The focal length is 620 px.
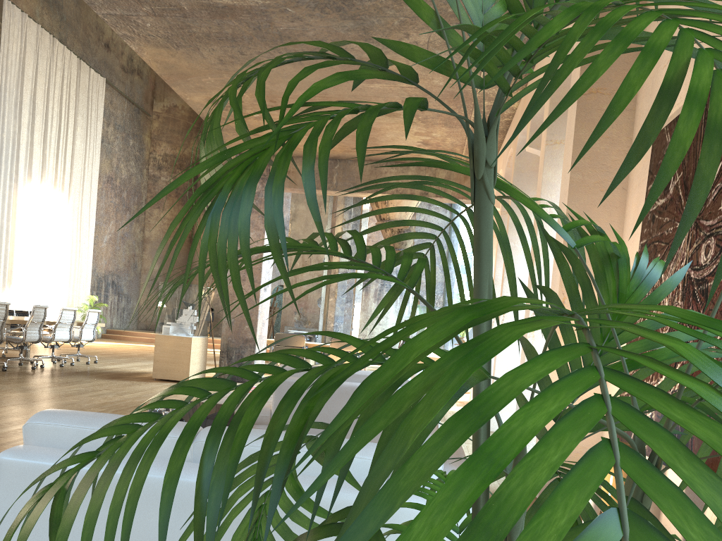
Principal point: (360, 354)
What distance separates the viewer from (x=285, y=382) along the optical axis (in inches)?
196

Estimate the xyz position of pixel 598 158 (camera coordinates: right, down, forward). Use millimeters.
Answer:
(1587, -1309, 4133)

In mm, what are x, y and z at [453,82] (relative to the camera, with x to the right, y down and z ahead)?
(1008, -2983, 6785)

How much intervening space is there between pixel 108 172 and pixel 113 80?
3137 mm

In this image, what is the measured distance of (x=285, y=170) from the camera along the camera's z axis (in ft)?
2.02

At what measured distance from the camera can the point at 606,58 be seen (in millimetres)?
388

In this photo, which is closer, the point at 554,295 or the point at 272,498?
the point at 272,498

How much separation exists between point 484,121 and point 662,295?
326 mm

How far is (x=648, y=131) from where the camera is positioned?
38cm

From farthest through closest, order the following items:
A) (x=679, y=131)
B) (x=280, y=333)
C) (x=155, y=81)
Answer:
(x=155, y=81), (x=280, y=333), (x=679, y=131)

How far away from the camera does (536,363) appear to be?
0.35m

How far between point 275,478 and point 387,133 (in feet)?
29.1

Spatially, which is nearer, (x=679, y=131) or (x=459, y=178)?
(x=679, y=131)

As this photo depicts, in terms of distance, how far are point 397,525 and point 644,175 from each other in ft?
11.6

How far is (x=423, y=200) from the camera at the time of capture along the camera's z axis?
46.1 inches

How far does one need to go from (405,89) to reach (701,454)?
6.72 meters

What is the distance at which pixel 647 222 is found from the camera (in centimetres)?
350

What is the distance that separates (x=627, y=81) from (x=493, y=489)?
4.28 meters

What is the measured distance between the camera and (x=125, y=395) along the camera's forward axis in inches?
302

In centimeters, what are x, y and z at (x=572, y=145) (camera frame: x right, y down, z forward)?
(142, -141, 417)

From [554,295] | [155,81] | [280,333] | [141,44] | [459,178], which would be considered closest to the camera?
[554,295]

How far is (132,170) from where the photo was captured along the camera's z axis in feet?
76.5

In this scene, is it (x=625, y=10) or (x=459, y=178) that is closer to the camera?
(x=625, y=10)
